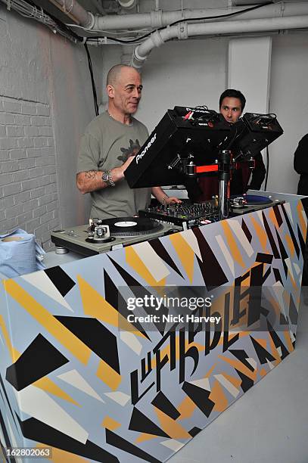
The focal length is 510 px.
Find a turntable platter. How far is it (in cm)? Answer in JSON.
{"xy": [132, 226], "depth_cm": 241.6}
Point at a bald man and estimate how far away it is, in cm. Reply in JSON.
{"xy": [116, 150], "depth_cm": 314.8}
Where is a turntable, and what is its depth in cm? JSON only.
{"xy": [110, 235], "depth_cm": 229.9}
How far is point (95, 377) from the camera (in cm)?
216.9
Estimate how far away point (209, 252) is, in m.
2.545
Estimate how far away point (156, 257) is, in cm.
230.7
